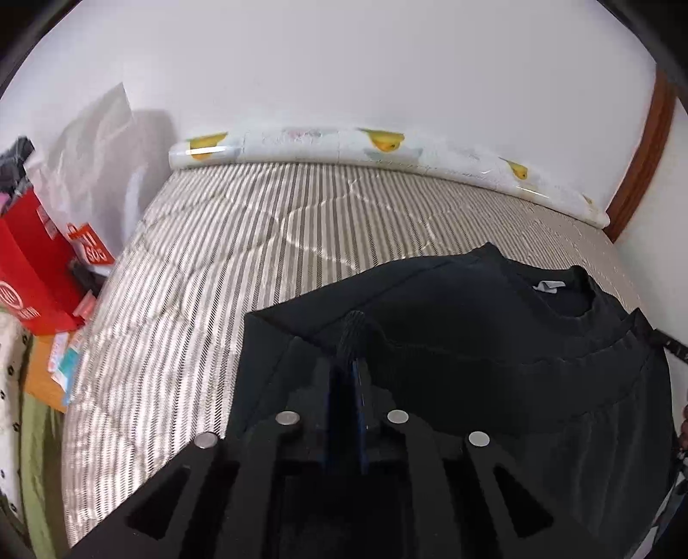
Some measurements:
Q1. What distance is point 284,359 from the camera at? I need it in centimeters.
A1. 14 cm

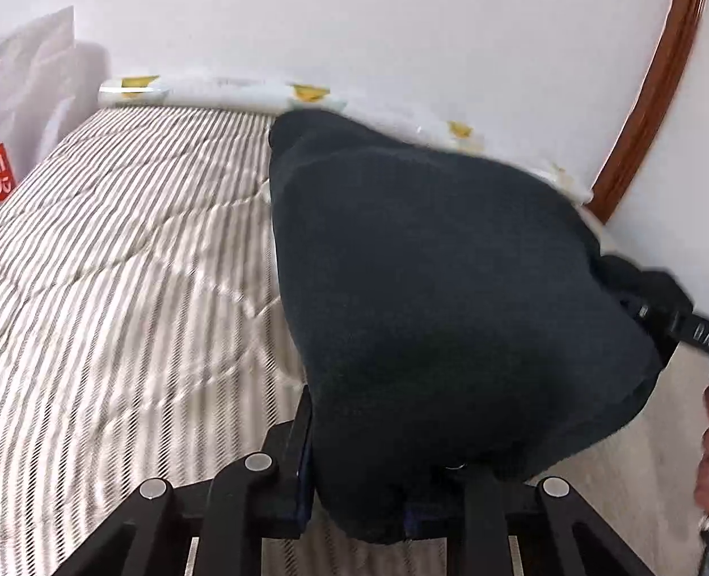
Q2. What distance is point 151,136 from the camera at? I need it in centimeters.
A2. 31 cm

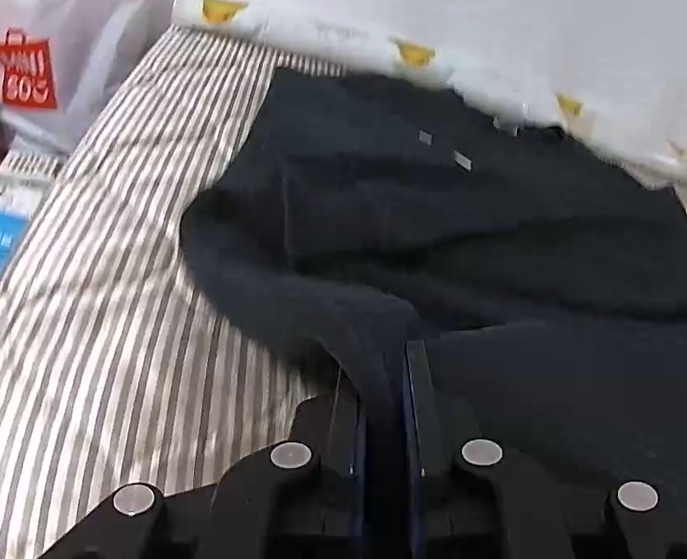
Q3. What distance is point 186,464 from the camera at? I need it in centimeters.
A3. 20 cm

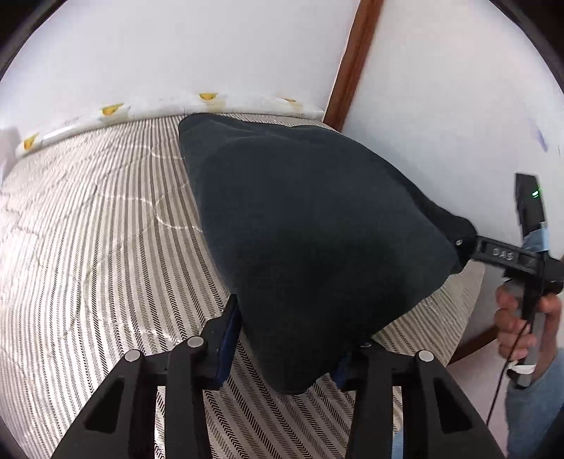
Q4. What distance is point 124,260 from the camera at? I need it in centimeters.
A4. 15 cm

